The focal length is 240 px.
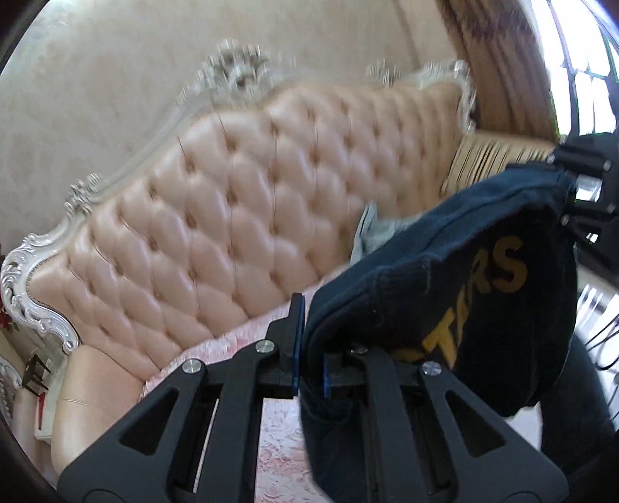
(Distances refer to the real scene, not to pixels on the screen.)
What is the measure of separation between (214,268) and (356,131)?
0.599m

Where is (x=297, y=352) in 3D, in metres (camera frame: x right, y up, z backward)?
(-0.005, -0.039, -0.080)

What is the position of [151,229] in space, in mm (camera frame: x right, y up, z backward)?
(-424, 42, -526)

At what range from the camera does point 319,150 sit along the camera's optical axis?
2.200ft

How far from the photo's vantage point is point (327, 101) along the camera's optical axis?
653 millimetres

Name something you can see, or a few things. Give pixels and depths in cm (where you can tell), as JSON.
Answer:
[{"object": "pink tufted sofa", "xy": [217, 217], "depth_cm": 59.8}, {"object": "dark navy sweatshirt", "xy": [445, 279]}, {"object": "light blue cloth", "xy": [368, 232], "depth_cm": 73.0}]

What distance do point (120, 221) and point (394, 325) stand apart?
2.262 feet

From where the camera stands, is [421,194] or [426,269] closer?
[426,269]

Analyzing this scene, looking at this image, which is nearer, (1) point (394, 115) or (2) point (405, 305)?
(2) point (405, 305)

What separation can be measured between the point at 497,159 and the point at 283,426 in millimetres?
1101

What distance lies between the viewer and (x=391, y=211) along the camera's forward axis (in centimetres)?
80.8

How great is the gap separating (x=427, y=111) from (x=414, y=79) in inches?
10.35

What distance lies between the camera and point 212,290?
0.630m

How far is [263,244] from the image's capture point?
662 millimetres

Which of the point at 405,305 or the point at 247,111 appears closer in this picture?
the point at 405,305

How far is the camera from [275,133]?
624mm

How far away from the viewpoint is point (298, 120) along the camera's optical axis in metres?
0.634

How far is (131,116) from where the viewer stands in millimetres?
648
